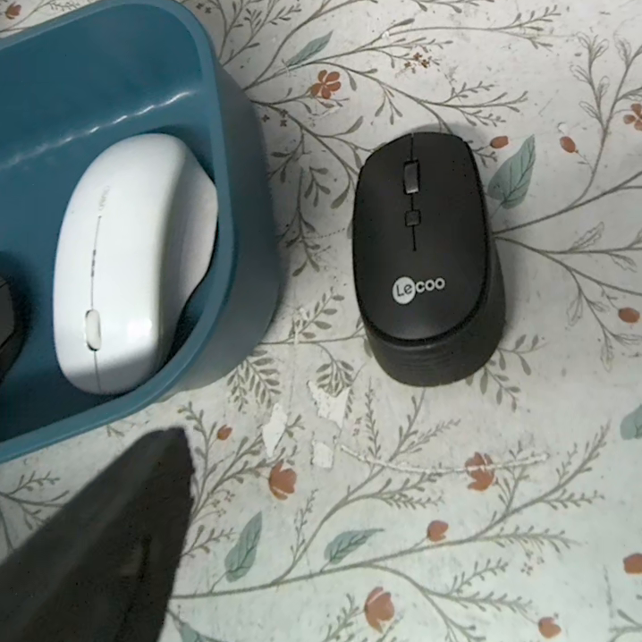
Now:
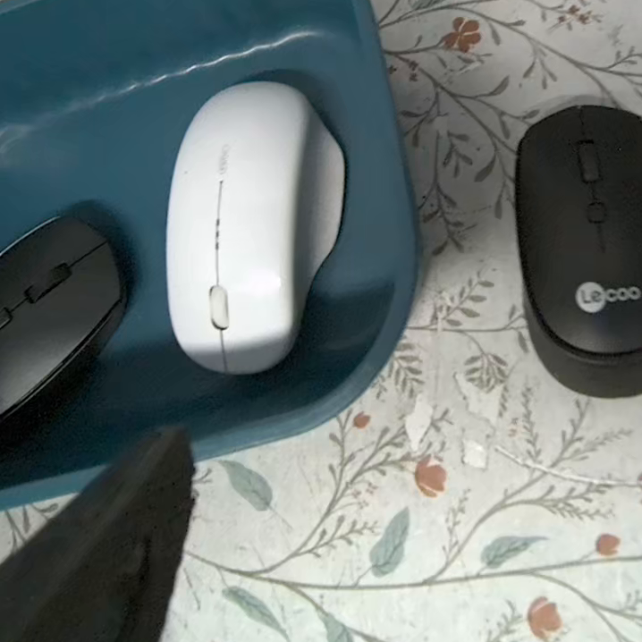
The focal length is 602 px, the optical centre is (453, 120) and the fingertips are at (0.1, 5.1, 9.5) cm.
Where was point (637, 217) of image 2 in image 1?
[448, 221]
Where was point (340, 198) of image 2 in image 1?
[212, 232]
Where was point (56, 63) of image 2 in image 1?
out of view
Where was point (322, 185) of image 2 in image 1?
[192, 218]
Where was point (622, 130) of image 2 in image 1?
[445, 151]
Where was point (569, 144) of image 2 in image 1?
[397, 164]
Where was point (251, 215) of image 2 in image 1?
[124, 245]
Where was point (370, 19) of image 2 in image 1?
[213, 65]
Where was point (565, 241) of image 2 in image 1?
[387, 245]
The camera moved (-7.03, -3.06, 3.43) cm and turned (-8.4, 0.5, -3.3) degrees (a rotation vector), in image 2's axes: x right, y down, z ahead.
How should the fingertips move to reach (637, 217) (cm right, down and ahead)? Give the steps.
Same point in image 1: (448, 221)
Lens distortion: small
Corrected for the turn = (448, 221) rotated by (8.4, -0.5, 3.3) degrees = (440, 131)
Parallax in x = 440 - 637 = -197 px
Pixels from centre = 440 - 453 = -13 px
Depth = (focal length × move right - pixels from centre × move ahead) / parallax = (602 × (-7.03) - (-13) × 3.43) / (-197) = (-4232.06 - (-44.59)) / (-197) = -4187.47 / (-197) = 21.3 cm
Right of the camera ≈ 6.5 cm
Down from the camera ≈ 3.2 cm
Offset = (right, down, depth) - fingertips = (6.5, 3.2, 21.3) - (0.1, 5.1, 9.5) = (6.4, -1.9, 11.8) cm
Between the fingers? no
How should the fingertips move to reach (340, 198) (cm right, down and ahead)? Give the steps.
Same point in image 1: (212, 232)
Lens distortion: small
Corrected for the turn = (212, 232) rotated by (8.4, -0.5, 3.3) degrees = (206, 129)
Parallax in x = 206 - 340 = -134 px
Pixels from centre = 206 - 453 = -247 px
Depth = (focal length × move right - pixels from centre × move ahead) / parallax = (602 × (-7.03) - (-247) × 3.43) / (-134) = (-4232.06 - (-847.21)) / (-134) = -3384.85 / (-134) = 25.3 cm
Right of the camera ≈ -4.7 cm
Down from the camera ≈ 3.1 cm
Offset = (right, down, depth) - fingertips = (-4.7, 3.1, 25.3) - (0.1, 5.1, 9.5) = (-4.8, -2.0, 15.8) cm
Between the fingers? no
